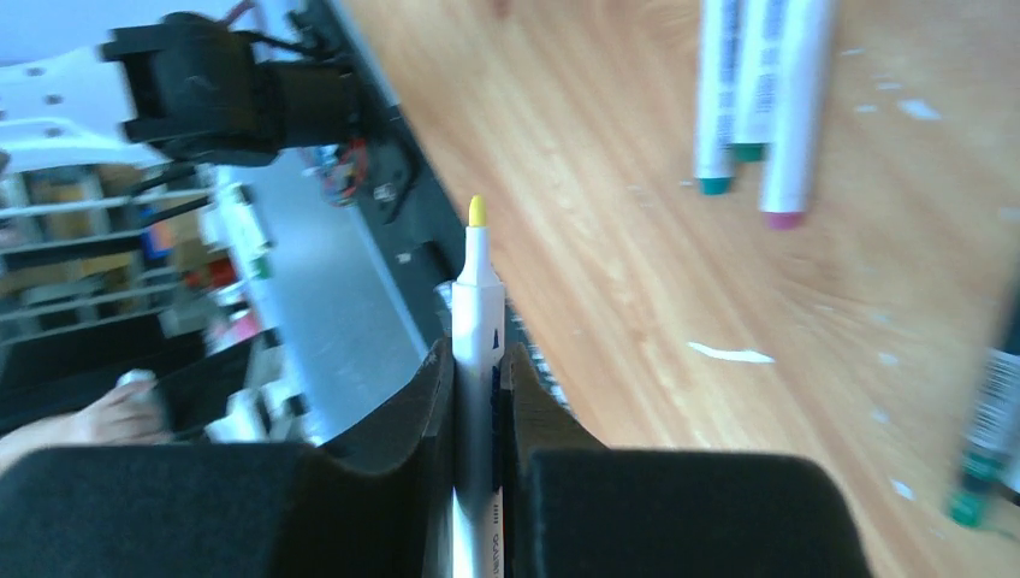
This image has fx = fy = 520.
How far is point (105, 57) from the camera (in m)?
0.297
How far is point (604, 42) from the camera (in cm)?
22.9
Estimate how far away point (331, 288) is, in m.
0.558
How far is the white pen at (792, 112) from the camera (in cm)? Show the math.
Physical size ≈ 1.4 cm
Endpoints: (776, 110), (820, 116)
Size in the image = sqrt((820 - 776)^2 + (116 - 110)^2) = 44 px
Distance from the camera = focal length * physical size / size in the image = 520 * 1.4 / 44 = 16.5 cm
